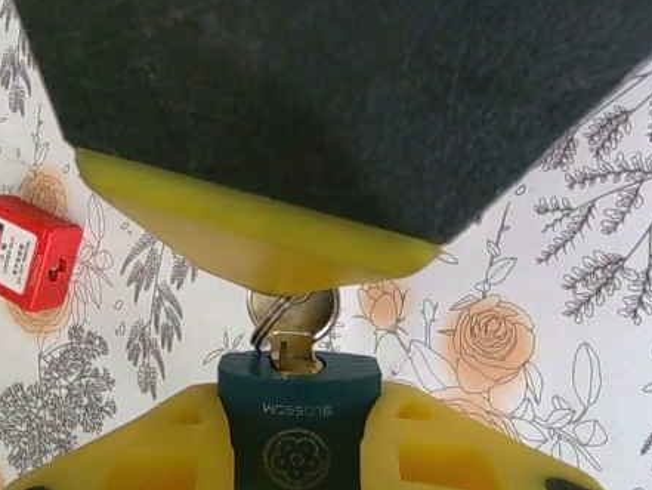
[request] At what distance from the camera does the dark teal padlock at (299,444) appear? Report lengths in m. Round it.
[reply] 0.08
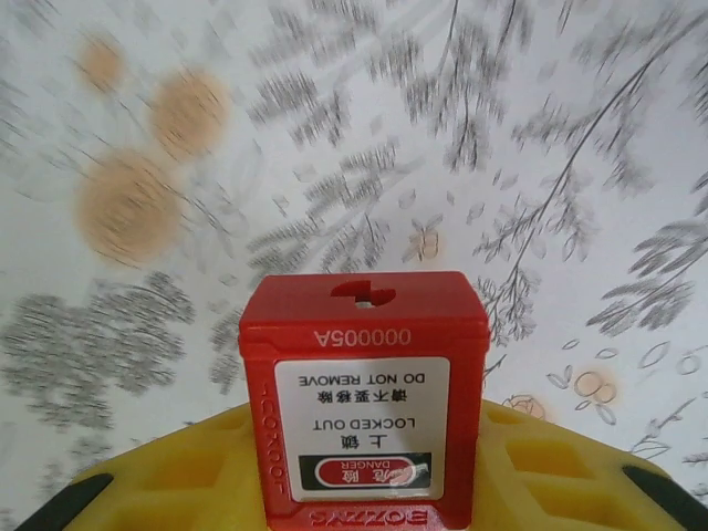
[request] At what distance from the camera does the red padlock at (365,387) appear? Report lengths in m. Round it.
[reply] 0.07
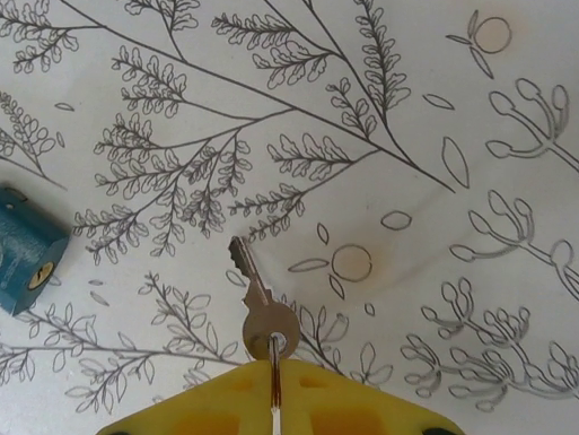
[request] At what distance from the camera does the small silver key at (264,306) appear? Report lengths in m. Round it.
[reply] 0.10
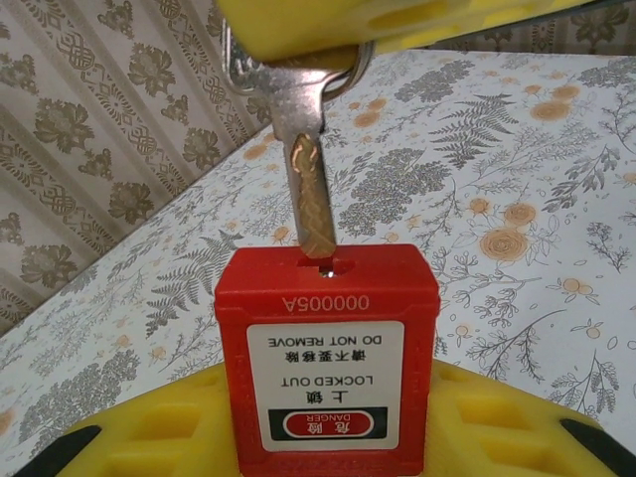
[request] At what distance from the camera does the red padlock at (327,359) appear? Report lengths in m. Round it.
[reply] 0.07
